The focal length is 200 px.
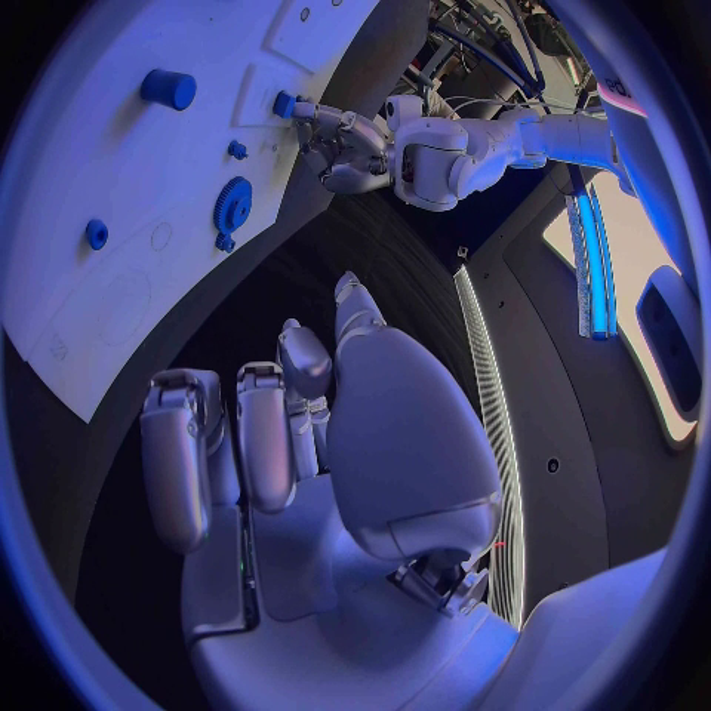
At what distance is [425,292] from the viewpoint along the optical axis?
166.8 centimetres

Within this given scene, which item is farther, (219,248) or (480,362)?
(480,362)

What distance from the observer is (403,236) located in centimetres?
188.9

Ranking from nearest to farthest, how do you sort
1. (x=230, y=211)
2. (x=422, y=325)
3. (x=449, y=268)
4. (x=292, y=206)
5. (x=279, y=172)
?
(x=230, y=211) → (x=279, y=172) → (x=292, y=206) → (x=422, y=325) → (x=449, y=268)

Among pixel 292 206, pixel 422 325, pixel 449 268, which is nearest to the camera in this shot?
pixel 292 206

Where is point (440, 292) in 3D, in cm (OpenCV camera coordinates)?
(97.5, -54.1, 201.1)

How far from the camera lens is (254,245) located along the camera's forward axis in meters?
0.335

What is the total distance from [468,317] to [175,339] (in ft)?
9.281

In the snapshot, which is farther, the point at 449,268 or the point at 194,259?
the point at 449,268

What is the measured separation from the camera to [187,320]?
0.239m

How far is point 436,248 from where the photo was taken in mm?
2617

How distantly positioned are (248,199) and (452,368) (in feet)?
5.142

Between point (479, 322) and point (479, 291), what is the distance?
0.479 metres

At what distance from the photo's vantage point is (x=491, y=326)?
6.916ft

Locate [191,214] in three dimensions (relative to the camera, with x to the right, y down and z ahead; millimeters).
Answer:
(-158, -112, 144)

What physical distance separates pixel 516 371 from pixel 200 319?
2434mm

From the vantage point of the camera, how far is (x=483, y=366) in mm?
1934

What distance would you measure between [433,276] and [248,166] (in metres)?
2.196

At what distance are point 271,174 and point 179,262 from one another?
168 mm

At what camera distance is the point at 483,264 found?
8.237 feet

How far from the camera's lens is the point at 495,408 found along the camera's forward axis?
1655 millimetres

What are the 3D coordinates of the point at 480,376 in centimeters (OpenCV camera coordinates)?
(140.8, 19.3, 190.5)

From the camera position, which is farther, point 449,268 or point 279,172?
point 449,268
